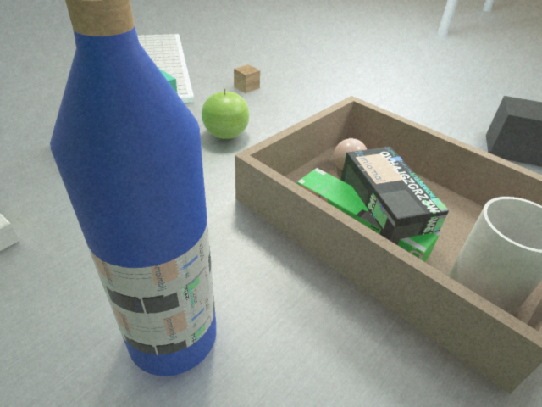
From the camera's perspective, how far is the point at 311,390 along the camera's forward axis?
0.360 metres

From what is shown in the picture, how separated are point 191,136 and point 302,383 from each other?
25.5 centimetres

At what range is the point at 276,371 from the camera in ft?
1.220

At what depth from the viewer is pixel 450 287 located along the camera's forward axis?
0.362m

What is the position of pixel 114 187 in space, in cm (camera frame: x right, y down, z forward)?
(-8.6, -0.9, 21.7)

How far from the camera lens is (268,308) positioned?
424 millimetres

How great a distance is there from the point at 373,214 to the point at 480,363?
187mm

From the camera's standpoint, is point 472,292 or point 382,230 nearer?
point 472,292

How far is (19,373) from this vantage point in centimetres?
36.0

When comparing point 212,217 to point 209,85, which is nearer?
point 212,217

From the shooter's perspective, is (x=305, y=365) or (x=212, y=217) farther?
(x=212, y=217)

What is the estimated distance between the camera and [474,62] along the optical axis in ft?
3.272

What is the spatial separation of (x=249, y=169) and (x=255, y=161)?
0.040 feet

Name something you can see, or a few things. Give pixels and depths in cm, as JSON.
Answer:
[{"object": "bottle", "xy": [137, 190], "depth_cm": 22.1}]

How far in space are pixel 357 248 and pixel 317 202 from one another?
0.222ft

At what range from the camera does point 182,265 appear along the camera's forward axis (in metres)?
0.279

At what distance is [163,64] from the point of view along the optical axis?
0.868m

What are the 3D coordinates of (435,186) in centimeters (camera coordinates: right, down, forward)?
(24.9, -2.6, 59.6)
